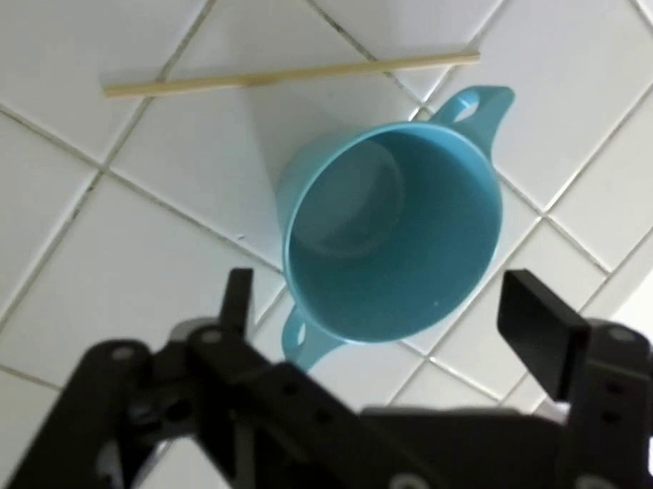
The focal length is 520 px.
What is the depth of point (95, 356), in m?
0.109
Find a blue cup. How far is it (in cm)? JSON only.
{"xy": [389, 197], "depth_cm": 27.7}
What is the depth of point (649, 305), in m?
0.367
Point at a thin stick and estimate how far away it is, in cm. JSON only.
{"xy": [259, 79], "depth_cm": 23.9}
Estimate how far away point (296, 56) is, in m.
0.240
